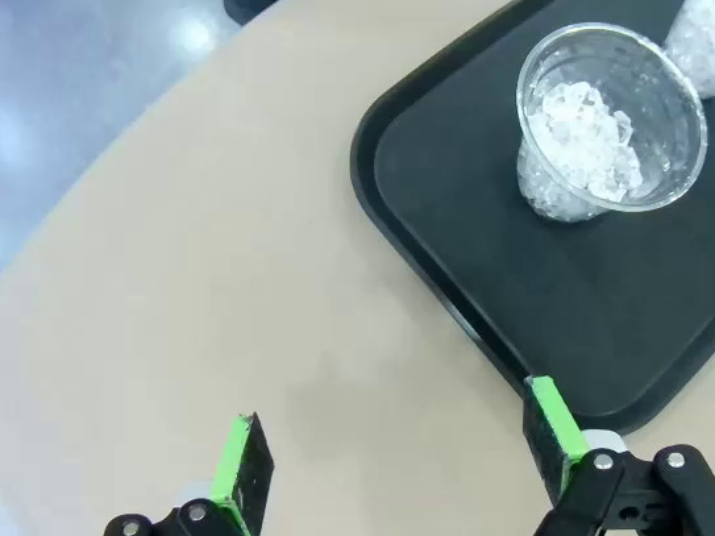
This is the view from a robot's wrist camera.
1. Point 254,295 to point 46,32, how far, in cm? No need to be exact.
202
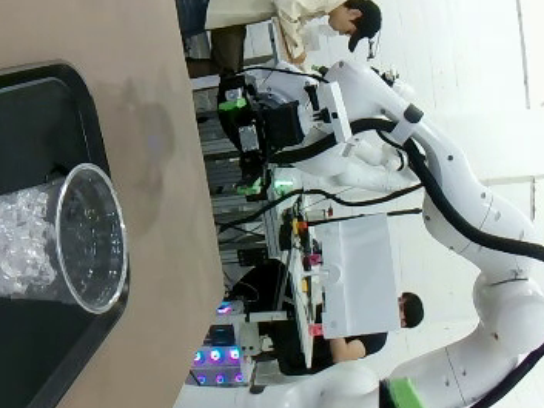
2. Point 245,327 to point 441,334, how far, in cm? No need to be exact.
206
